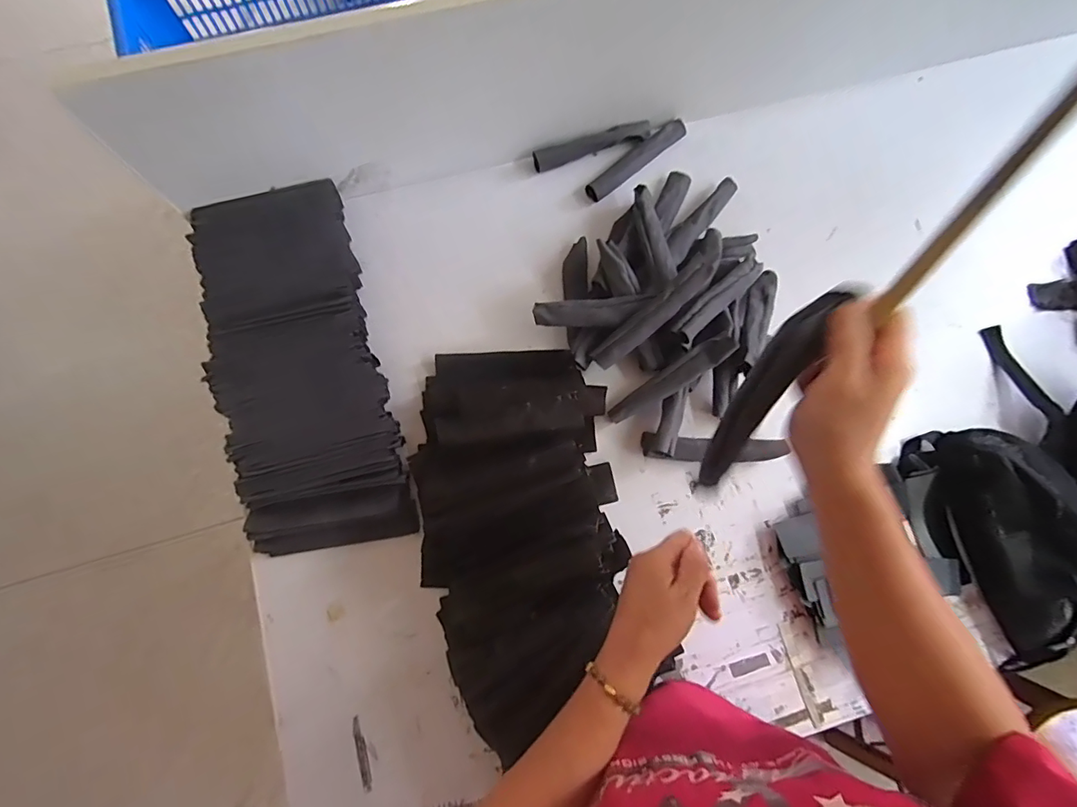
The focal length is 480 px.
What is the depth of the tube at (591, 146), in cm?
73.3
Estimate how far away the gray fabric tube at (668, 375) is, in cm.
64.6
